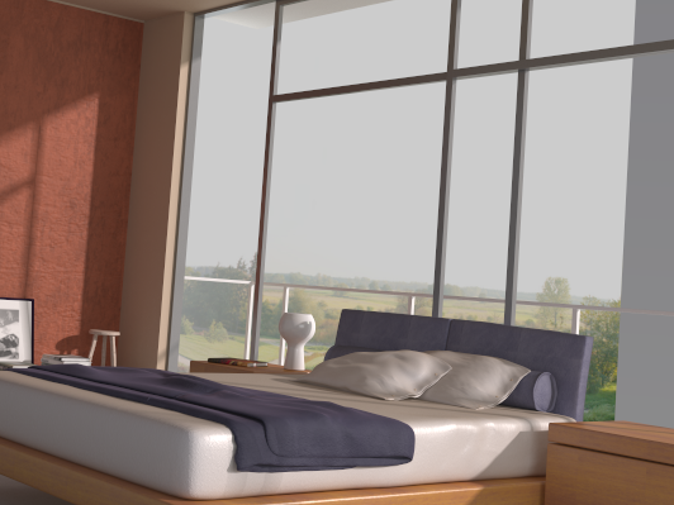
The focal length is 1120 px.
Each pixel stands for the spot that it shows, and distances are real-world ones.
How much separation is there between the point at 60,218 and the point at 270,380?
11.1 feet

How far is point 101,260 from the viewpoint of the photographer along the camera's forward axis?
888cm

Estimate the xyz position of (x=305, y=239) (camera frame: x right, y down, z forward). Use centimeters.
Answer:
(-71, -29, 2564)

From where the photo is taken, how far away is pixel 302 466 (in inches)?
163

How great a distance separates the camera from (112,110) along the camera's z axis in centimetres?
891

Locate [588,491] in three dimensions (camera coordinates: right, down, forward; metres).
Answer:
(1.03, 0.98, 4.82)

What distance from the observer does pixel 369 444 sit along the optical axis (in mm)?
4317

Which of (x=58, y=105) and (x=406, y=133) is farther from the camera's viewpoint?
(x=406, y=133)

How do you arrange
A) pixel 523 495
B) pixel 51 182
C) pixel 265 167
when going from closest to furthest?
pixel 523 495
pixel 265 167
pixel 51 182

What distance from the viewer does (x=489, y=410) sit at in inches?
205

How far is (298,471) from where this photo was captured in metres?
4.12

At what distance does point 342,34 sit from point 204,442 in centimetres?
2271

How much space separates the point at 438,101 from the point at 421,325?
20.2 m

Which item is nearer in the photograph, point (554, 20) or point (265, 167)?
point (265, 167)

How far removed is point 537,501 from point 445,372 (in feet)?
2.67

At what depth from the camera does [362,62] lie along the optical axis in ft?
84.8

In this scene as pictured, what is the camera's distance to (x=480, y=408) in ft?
17.2

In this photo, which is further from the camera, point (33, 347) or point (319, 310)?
point (319, 310)

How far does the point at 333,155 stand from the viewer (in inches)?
1013

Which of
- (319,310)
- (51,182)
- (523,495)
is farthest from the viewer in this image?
(319,310)

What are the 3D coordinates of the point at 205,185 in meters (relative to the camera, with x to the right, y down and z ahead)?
(-2.99, -1.53, 25.53)

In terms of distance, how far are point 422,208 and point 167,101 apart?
17389mm

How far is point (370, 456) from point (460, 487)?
0.53m
